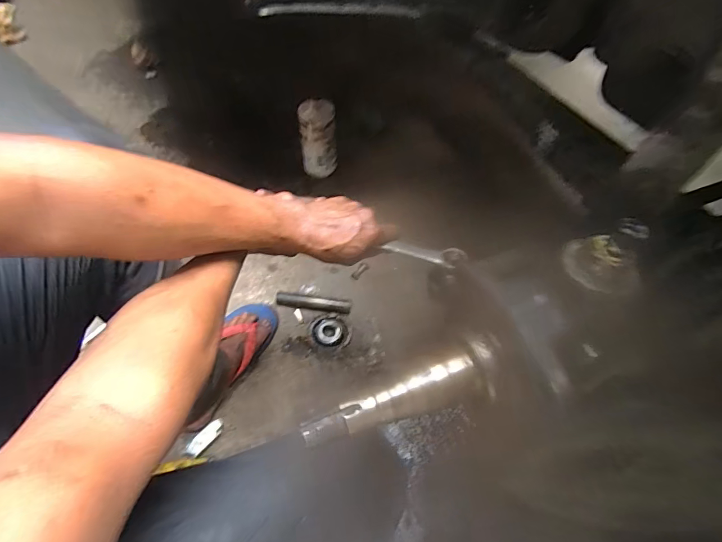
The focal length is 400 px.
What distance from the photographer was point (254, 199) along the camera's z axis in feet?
1.278

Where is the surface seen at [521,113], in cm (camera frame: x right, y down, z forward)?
(24.3, -23.9, 61.0)

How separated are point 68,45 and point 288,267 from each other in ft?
4.183

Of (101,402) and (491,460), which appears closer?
(101,402)

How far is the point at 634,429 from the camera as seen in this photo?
594 millimetres

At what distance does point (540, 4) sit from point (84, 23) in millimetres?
1611

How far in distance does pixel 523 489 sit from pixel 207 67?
166.6 centimetres

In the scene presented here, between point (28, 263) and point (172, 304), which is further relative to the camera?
point (28, 263)

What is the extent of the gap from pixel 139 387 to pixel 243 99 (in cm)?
158.5

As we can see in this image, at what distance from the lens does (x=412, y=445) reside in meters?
0.705

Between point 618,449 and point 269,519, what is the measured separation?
532 mm

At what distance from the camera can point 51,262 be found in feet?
1.337

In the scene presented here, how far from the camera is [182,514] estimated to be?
347mm

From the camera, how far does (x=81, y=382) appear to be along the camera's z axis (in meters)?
0.263

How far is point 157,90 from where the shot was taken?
1.297 meters

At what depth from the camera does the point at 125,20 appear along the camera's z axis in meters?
1.501

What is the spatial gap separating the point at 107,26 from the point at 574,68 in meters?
1.595

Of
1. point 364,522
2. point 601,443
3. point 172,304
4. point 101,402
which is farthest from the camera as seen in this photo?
point 601,443

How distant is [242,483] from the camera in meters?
0.377

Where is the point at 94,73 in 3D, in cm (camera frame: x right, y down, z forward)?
(-85.0, -63.1, 128.5)

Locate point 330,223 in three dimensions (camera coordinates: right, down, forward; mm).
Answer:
(-34, -54, 460)

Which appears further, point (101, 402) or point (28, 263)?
point (28, 263)

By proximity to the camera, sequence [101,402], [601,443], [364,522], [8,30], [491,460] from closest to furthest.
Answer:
[101,402] → [364,522] → [601,443] → [491,460] → [8,30]
